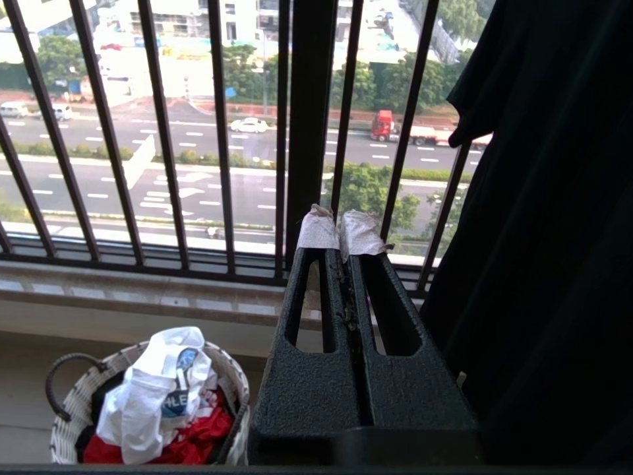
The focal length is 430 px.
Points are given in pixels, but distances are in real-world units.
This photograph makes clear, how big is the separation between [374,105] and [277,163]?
25.8cm

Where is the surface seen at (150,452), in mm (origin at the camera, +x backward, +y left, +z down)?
(-698, 277, 357)

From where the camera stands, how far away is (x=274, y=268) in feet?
3.767

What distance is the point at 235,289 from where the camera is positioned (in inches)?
45.92

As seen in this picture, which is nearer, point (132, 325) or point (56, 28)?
point (56, 28)

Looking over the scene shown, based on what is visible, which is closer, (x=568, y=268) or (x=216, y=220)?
(x=568, y=268)

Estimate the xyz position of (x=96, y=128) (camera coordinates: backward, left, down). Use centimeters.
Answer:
(-94.1, 49.3, -24.4)

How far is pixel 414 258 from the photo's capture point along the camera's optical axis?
3.774ft

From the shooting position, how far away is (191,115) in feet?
2.995

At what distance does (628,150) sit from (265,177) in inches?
30.13

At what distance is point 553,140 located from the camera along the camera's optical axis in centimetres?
40.5

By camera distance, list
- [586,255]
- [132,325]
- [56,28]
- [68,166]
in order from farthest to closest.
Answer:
1. [132,325]
2. [68,166]
3. [56,28]
4. [586,255]

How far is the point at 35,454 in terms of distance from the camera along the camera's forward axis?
107.5cm

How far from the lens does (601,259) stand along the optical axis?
0.397 m

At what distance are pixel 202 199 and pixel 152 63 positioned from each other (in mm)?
344

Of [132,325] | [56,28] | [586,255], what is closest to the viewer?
[586,255]

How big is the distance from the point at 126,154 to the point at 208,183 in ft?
0.648

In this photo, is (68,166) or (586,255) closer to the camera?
(586,255)

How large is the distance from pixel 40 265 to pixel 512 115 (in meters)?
1.237

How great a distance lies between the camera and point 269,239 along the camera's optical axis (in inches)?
45.93

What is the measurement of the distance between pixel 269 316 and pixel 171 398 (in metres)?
0.397

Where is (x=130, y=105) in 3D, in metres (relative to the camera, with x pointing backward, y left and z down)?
(-0.901, 0.397, -0.281)

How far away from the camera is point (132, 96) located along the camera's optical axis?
88.7cm
